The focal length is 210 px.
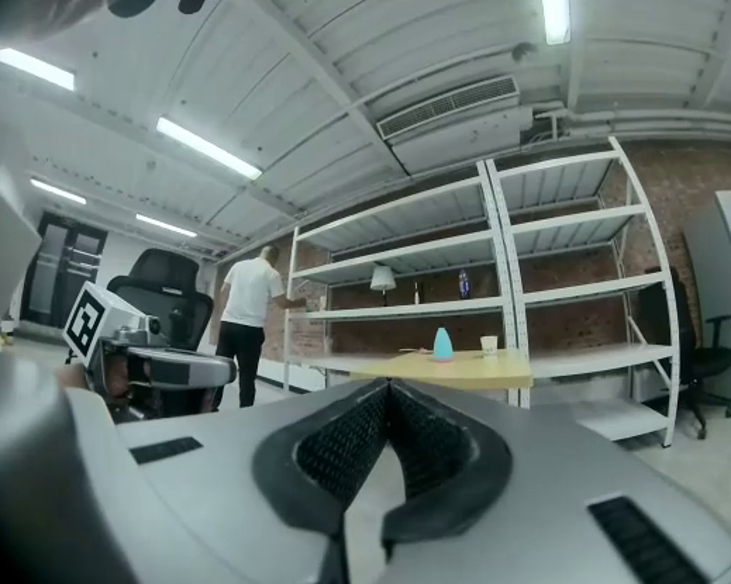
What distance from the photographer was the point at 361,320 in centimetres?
239.7

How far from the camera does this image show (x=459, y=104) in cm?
126.6

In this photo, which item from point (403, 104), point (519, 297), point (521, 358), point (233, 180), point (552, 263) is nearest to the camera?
point (521, 358)

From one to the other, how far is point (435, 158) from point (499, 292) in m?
1.49

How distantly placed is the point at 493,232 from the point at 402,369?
97.9cm

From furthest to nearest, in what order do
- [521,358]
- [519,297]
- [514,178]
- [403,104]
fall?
[403,104]
[514,178]
[519,297]
[521,358]

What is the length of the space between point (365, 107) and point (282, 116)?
2.783 ft

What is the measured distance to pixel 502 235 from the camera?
1109 millimetres

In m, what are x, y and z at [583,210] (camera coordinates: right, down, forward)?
(1.907, -0.687, 1.222)

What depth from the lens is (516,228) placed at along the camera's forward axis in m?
1.05

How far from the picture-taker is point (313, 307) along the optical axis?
7.259ft

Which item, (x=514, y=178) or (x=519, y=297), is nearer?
(x=519, y=297)

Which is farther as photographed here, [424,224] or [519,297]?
[424,224]

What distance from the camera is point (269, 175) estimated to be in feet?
8.48

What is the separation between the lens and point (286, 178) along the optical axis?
2.67 metres

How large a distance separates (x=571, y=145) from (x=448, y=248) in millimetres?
1804

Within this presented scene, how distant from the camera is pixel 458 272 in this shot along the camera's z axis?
6.089 ft

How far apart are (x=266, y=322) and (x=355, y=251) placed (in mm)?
2023

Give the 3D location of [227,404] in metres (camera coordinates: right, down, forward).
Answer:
(-1.679, 1.371, 2.253)

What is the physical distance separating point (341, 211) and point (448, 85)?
2.07m

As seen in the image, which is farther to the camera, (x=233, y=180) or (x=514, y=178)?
(x=233, y=180)

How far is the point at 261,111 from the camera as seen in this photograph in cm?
160.6

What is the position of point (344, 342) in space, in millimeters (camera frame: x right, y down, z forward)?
(-250, 592, 2483)
